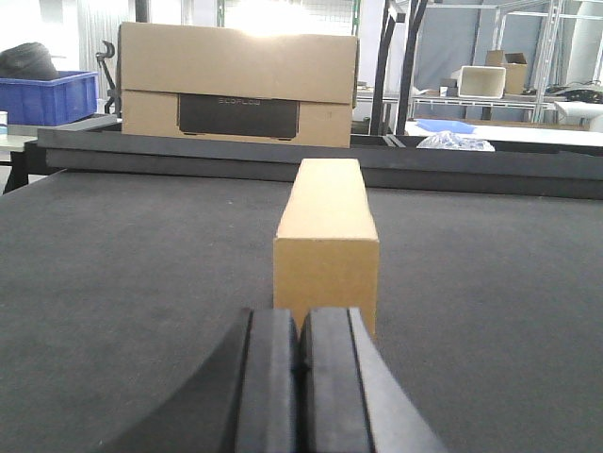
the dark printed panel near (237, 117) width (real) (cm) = 7.4
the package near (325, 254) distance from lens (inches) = 9.3
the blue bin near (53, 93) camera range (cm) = 147.4
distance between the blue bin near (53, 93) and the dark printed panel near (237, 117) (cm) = 86.2
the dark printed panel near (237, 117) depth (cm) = 92.6
